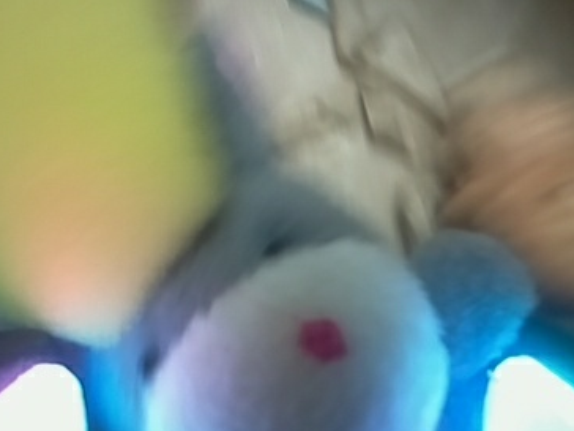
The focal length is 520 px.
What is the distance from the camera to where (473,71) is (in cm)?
8.6

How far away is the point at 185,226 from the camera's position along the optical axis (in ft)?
0.277

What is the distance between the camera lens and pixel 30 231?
0.272 feet

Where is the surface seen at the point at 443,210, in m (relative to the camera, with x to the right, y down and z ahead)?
(0.025, -0.001, 0.085)

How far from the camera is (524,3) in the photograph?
3.42 inches

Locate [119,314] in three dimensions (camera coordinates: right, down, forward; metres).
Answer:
(-0.027, 0.016, 0.083)

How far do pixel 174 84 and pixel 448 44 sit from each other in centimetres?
4.7

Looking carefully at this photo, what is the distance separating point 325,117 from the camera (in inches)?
3.39

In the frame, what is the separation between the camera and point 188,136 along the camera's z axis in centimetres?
8.6

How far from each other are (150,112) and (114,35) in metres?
0.015

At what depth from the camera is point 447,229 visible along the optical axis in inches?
3.35

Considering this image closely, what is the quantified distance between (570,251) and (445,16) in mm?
44

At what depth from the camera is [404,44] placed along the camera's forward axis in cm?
8.6

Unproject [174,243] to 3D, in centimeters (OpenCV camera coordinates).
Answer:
(-1.8, 0.5, 8.4)

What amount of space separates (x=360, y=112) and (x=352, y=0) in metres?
0.020

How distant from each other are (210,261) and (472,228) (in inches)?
1.67

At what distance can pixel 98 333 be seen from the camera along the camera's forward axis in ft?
0.269

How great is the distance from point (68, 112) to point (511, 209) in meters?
0.075
